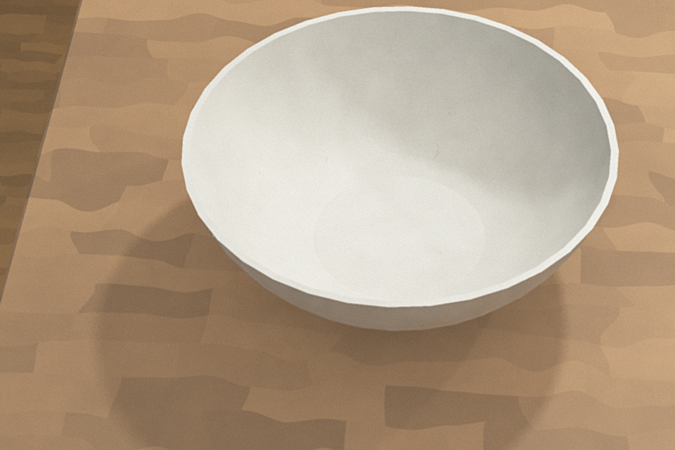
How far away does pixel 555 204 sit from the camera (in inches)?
30.12

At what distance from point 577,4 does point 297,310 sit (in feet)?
0.79

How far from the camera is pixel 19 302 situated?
30.02 inches

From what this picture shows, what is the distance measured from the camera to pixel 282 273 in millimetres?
753

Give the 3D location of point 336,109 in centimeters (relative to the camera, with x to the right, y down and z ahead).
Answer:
(0.0, -5.2, 80.9)

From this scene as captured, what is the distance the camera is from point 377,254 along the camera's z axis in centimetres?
77.2

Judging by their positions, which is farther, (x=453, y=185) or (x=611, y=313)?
(x=453, y=185)

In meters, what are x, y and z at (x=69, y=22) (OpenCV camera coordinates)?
(-0.335, -0.253, 2.273)

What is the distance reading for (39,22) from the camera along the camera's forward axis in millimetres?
2275

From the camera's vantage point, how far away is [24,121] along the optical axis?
2147 millimetres

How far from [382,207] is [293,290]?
0.371ft

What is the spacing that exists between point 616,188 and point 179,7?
0.789ft

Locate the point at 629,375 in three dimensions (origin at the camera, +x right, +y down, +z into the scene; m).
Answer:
(0.117, 0.060, 0.728)

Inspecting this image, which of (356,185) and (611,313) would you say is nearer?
(611,313)

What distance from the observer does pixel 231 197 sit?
2.508 feet

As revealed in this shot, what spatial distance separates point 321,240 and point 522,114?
0.10 metres

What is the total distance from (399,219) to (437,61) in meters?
0.08

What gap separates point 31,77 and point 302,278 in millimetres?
1500

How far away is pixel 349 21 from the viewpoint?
800 millimetres

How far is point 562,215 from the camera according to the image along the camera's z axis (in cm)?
75.7
